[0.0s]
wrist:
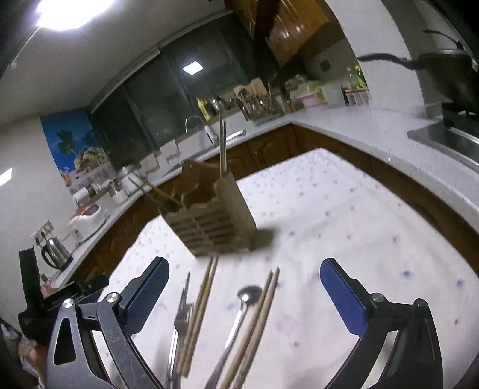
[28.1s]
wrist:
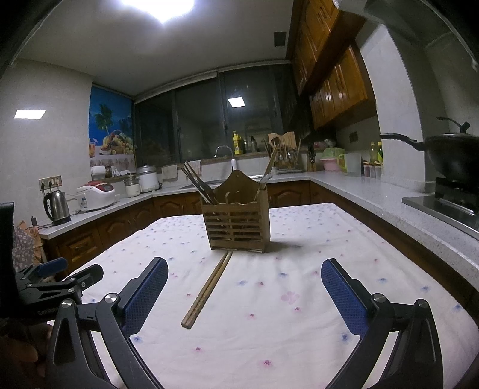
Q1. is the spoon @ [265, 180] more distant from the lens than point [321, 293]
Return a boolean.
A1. true

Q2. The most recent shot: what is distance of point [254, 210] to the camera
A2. roughly 38.0 cm

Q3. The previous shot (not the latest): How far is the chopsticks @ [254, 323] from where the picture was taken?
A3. roughly 19.7 cm

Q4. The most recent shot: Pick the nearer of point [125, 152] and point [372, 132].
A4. point [372, 132]

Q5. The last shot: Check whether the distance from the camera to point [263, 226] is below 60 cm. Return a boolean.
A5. true

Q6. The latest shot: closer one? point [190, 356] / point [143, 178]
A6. point [190, 356]

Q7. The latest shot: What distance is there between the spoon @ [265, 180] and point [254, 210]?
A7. roughly 7.1 cm

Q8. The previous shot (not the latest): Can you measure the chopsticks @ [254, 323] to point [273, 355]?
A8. roughly 5.3 cm

